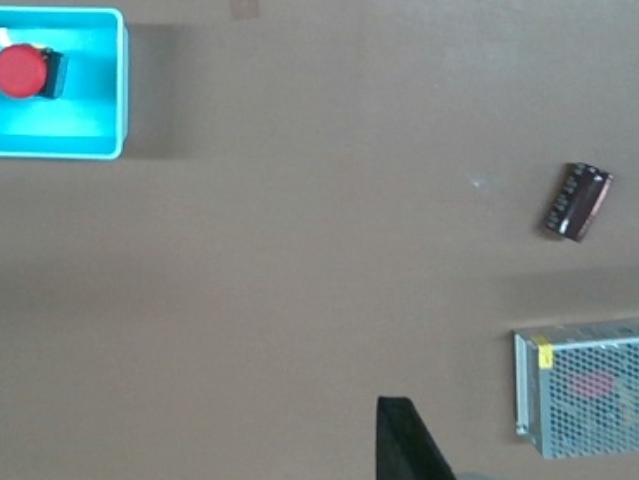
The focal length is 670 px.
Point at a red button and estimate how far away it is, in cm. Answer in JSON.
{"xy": [18, 64], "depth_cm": 46.9}
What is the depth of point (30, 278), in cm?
57.0
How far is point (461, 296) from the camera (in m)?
0.570
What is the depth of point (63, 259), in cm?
56.8
